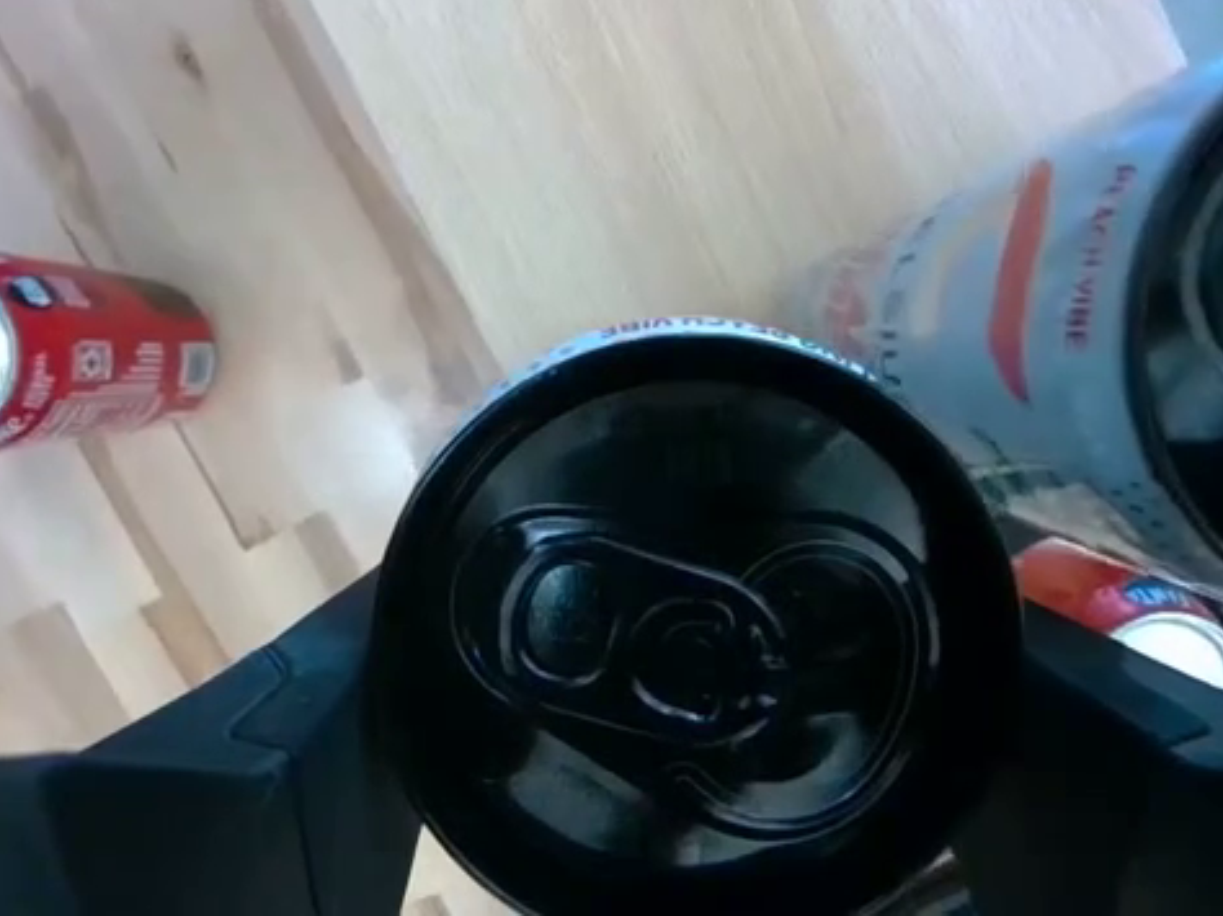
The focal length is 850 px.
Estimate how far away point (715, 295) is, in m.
0.225
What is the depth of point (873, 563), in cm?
7.3
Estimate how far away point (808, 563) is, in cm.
7.2
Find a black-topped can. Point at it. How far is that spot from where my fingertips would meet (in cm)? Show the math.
Where the fingertips would meet: at (689, 590), depth ~ 10.9 cm
Black-topped can: at (695, 646), depth ~ 7.2 cm
Forward = object depth - fingertip depth = 7.2 - 10.9 = -3.7 cm
Right of the fingertips ~ -0.3 cm
Down from the fingertips ~ -0.2 cm
Straight-line distance = sqrt(forward**2 + right**2 + down**2) = sqrt((-3.7)**2 + (-0.3)**2 + (-0.2)**2) = 3.7 cm
